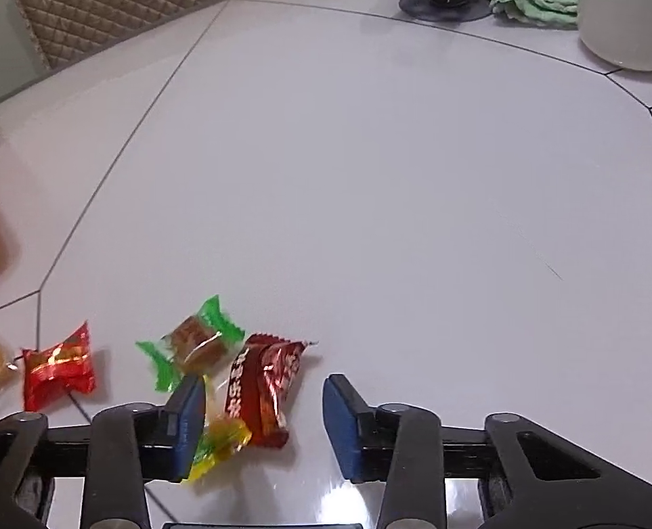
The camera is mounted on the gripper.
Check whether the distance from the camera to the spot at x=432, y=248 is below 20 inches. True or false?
true
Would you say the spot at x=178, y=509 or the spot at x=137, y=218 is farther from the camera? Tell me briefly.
The spot at x=137, y=218 is more distant.
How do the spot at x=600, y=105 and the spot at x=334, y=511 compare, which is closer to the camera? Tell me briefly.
The spot at x=334, y=511 is closest.
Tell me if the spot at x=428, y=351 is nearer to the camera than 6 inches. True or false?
false
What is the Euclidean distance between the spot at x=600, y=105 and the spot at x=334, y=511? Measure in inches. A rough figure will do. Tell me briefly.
11 inches or so.
